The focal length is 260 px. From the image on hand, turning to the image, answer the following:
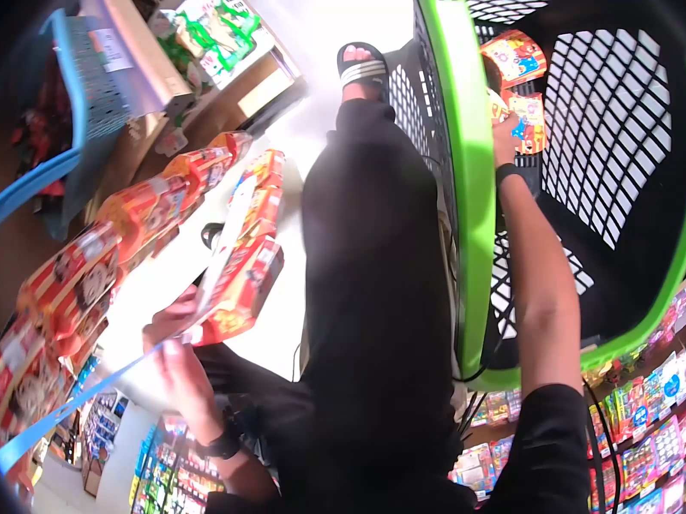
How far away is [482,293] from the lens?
19.0 cm

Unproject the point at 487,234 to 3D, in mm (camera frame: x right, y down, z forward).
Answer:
(97, -16, 159)

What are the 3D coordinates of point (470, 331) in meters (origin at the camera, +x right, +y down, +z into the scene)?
(0.116, 0.067, 0.213)

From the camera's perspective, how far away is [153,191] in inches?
9.70

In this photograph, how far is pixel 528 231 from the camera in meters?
0.234

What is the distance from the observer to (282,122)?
2.025ft

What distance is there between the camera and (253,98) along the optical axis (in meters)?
0.468

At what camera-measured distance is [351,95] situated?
48.6cm

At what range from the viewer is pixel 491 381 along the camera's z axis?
0.821 feet

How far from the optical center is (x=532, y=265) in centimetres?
21.9

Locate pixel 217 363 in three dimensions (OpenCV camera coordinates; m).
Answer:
(-0.258, 0.212, 0.464)

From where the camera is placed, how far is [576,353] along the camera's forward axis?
0.153 m
